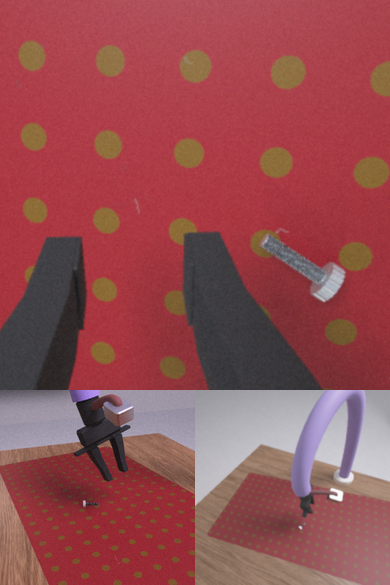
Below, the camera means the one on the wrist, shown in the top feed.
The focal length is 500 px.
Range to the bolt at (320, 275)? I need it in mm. 193 millimeters
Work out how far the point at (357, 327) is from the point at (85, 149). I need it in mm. 129 millimeters
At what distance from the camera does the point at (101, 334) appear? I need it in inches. 9.0 inches
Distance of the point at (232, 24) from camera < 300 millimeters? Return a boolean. true
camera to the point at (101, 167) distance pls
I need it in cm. 20.4 centimeters
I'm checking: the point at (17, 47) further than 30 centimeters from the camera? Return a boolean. false
